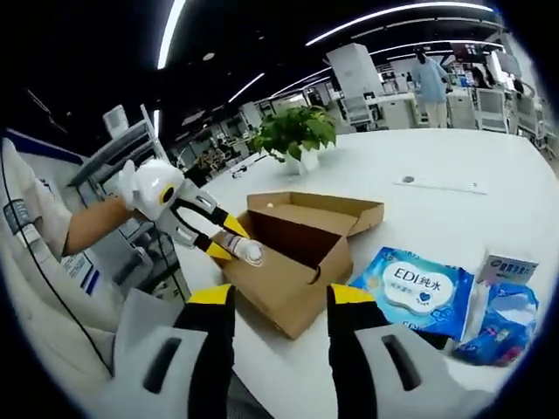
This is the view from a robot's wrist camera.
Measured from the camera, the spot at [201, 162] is 514.1 centimeters away.
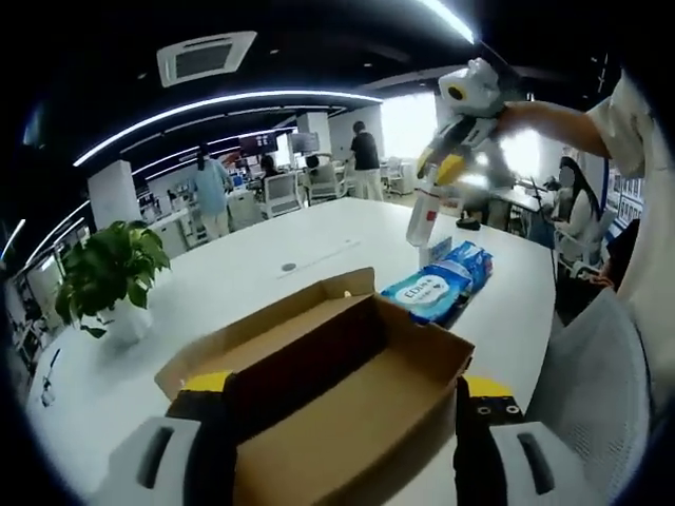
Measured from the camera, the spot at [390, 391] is 25.8 centimeters away.
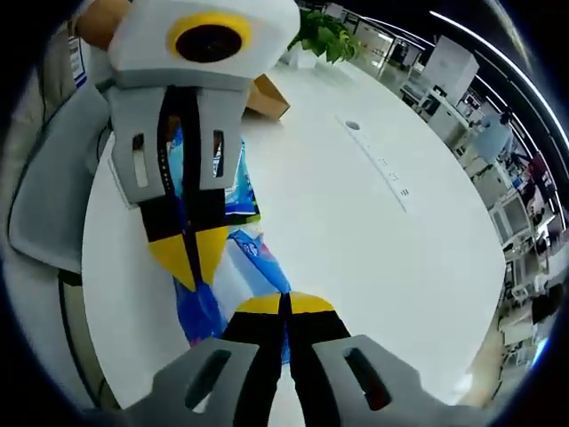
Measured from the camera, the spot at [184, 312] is 10.5 centimeters away.
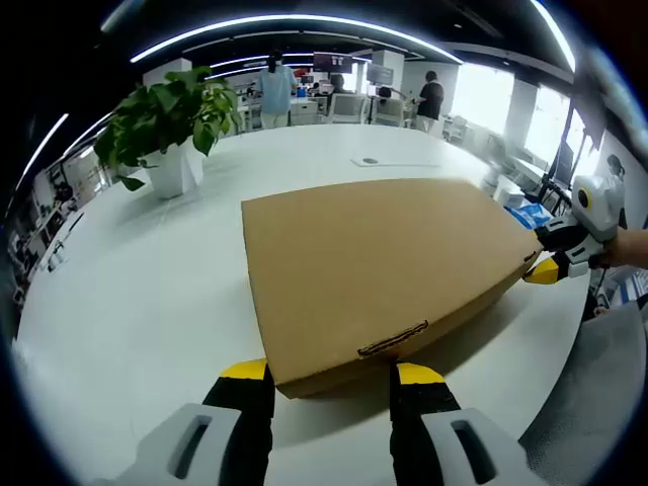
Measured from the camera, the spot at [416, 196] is 18.1 centimeters away.
